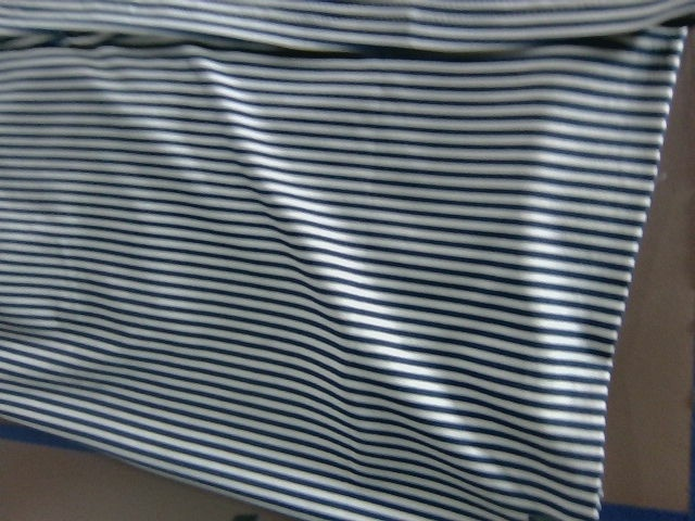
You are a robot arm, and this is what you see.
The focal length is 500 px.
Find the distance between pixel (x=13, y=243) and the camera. I'd say 32.9 centimetres.
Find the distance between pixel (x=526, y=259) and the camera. I'd say 23.7 centimetres.
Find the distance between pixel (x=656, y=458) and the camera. I'd say 22.9 centimetres.
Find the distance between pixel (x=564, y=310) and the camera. I'd say 23.7 centimetres.
